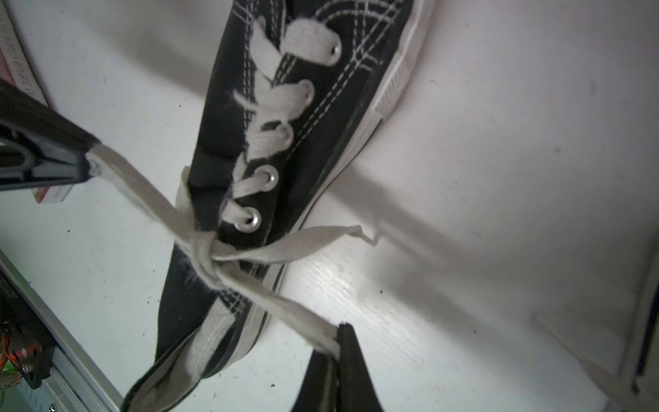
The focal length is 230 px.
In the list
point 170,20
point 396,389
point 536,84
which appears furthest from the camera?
point 170,20

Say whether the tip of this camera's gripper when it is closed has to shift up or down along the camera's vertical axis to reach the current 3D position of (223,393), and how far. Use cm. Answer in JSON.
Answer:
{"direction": "down", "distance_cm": 8.0}

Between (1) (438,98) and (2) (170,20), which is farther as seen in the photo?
(2) (170,20)

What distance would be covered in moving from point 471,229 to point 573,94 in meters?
0.061

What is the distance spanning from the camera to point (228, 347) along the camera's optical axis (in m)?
0.117

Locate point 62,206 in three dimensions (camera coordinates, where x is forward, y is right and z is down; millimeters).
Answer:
(216, -252, 1)

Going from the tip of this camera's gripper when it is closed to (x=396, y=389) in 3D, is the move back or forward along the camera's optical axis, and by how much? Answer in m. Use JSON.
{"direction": "forward", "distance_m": 0.032}

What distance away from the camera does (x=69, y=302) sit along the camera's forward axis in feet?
0.758

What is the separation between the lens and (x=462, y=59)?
9.9 cm

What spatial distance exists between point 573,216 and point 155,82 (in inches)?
9.60

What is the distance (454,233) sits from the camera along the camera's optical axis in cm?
10.8

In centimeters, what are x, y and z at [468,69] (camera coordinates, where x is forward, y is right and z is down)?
(9.9, 5.9, -5.4)

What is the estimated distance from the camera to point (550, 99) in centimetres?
9.2

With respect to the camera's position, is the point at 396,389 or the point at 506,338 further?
the point at 396,389

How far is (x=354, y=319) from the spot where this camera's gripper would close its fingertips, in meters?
0.039

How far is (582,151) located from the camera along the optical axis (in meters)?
0.090

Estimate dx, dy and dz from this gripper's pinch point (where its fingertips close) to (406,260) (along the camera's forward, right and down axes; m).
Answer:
(0.022, 0.038, -0.024)

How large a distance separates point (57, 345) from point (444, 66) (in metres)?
0.421

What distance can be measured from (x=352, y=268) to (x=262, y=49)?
10.3 centimetres

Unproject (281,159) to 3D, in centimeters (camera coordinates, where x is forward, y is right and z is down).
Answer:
(9.4, -2.0, -1.7)

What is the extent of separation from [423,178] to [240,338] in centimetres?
12.1

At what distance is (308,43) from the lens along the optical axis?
0.080 meters

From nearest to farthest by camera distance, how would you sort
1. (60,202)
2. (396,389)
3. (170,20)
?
(396,389) < (170,20) < (60,202)

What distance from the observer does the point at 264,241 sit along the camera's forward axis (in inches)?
4.15

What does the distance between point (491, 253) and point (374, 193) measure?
0.058 metres

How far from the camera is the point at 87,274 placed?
0.703ft
